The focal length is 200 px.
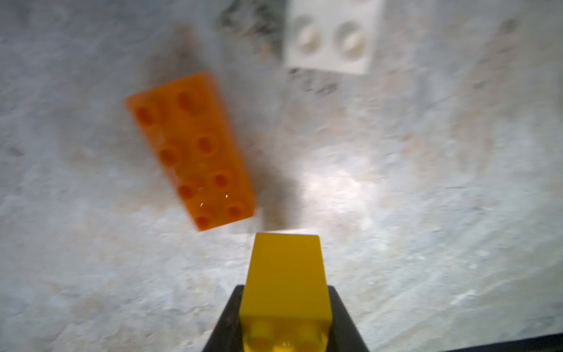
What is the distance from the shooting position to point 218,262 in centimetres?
14.1

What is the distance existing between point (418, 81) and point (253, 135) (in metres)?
0.086

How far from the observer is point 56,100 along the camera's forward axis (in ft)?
0.305

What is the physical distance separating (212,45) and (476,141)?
0.489 feet

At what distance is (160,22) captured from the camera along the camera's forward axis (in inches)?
3.33

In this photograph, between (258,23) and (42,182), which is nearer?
(258,23)

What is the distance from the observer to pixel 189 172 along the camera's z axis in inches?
3.57

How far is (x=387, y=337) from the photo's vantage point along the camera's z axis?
0.196 meters

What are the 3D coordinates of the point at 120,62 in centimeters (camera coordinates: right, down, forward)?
(-7.0, -4.6, 8.9)

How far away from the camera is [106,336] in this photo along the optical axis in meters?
0.166

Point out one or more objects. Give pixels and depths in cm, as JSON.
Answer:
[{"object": "orange brick", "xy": [193, 149], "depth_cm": 8.7}, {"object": "yellow brick", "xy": [286, 269], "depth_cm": 9.8}]

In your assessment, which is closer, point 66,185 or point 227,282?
point 66,185

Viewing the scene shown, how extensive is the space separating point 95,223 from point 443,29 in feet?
0.678

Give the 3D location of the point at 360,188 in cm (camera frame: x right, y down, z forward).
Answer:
(4.8, 0.8, 12.5)

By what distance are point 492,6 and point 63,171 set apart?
0.219 m

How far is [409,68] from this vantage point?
0.323 ft

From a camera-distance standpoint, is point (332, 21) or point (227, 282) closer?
point (332, 21)

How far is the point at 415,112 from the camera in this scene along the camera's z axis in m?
0.108
